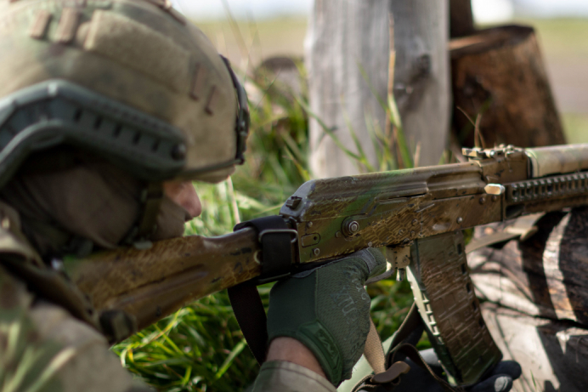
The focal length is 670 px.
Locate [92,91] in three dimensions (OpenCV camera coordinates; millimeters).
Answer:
(-441, -228, 1544)

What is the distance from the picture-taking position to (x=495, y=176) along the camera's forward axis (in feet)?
9.74

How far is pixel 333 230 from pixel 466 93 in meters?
2.32

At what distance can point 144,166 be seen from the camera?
1601mm

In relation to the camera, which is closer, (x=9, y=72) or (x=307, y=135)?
(x=9, y=72)

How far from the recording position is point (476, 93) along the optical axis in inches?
173

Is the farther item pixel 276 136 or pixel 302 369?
pixel 276 136

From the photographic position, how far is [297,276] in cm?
225

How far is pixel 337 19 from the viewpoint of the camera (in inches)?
153

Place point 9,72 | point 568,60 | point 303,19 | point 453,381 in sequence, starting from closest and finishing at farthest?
point 9,72 < point 453,381 < point 568,60 < point 303,19

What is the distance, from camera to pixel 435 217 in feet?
9.20

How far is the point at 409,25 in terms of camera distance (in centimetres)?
374

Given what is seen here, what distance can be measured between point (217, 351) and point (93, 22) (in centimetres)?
213

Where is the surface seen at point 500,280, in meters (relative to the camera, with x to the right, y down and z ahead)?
(1.06, 0.43, 3.37)

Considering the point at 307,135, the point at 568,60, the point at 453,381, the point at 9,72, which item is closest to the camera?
the point at 9,72

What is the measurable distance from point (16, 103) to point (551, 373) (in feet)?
8.13

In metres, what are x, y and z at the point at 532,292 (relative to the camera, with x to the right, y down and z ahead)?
(1.15, 0.47, 3.16)

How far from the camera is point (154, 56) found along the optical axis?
1.61 metres

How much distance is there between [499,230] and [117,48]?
236cm

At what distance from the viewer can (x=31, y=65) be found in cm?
154

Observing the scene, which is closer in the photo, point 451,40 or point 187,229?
point 187,229

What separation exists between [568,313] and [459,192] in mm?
777

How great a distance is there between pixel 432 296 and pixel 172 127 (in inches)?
61.7
